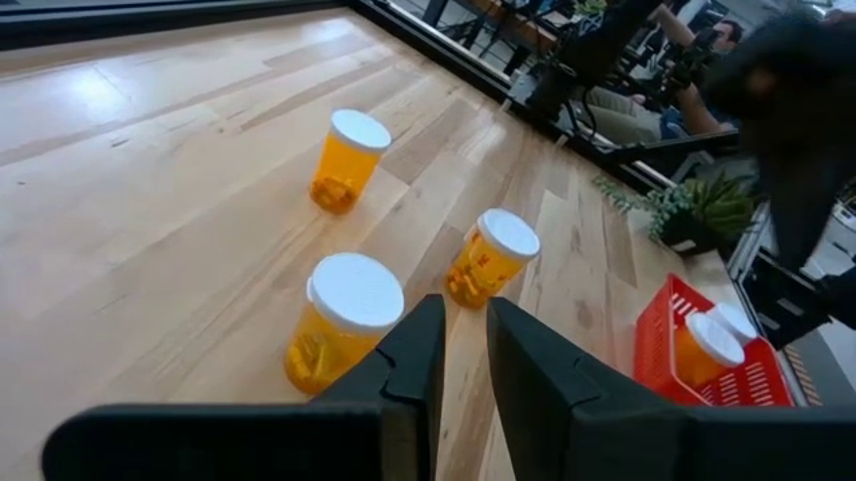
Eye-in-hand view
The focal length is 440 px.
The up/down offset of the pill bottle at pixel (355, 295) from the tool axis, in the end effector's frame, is 34 mm down.
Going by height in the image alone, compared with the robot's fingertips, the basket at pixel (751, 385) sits lower.
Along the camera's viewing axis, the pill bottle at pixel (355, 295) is 198 mm out.
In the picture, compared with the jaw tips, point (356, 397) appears lower.
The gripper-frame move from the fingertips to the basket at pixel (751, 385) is 261 mm to the right, 181 mm down and 205 mm forward.
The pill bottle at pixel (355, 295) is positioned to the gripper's left.
